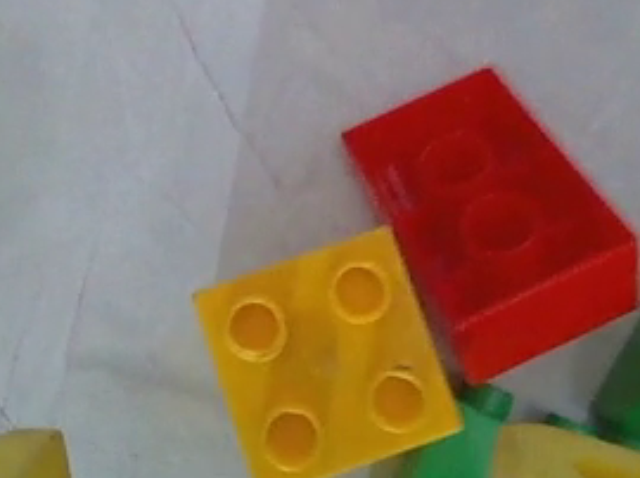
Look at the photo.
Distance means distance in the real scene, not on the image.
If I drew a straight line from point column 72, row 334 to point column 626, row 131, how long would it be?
11.3 cm
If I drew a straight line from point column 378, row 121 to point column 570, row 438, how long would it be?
9.4 cm
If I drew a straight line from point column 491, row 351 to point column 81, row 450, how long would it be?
7.8 cm
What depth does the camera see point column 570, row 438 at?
8.9 cm
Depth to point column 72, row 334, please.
17.7 cm
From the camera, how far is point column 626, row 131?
18.2 cm
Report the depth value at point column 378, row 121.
17.3 cm
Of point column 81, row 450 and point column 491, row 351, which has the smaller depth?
Point column 491, row 351
